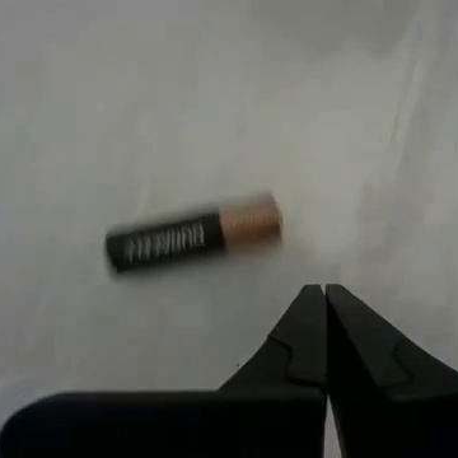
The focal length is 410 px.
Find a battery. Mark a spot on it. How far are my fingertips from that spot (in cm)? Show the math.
Where the fingertips would meet: pixel (321, 305), depth ≈ 11.0 cm
Battery: pixel (210, 233), depth ≈ 11.9 cm
Forward = object depth - fingertip depth = 11.9 - 11.0 = 0.9 cm
Right of the fingertips ≈ -3.1 cm
Down from the fingertips ≈ -1.9 cm
Total distance = √(forward² + right² + down²) = √(0.9² + (-3.1)² + (-1.9)²) = 3.7 cm
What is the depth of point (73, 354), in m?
0.123
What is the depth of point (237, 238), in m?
0.122
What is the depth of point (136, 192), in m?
0.128
